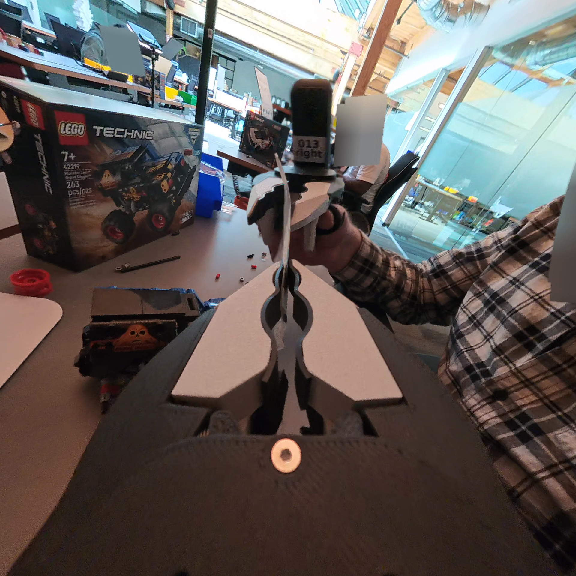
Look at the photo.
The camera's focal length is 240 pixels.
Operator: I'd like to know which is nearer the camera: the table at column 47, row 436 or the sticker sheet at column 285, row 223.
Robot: the sticker sheet
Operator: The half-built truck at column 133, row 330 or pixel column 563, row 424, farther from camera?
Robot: pixel column 563, row 424
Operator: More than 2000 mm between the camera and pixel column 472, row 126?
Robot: yes
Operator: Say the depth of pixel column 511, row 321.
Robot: 0.298 m
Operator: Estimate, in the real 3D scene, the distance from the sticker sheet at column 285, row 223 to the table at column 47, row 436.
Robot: 0.240 m
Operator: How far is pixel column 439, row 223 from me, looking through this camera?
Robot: 3.906 m
